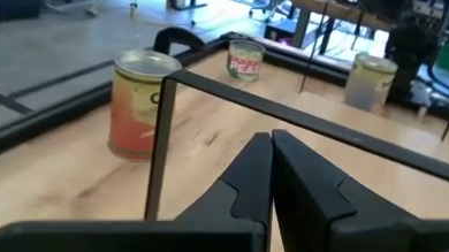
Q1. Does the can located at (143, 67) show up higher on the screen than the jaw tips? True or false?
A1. true

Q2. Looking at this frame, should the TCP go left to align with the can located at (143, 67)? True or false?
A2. true

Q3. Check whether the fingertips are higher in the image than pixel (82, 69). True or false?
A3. false

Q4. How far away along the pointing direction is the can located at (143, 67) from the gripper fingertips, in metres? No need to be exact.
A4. 0.27

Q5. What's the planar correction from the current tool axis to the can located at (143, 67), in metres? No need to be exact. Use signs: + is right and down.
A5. (-0.11, 0.06)

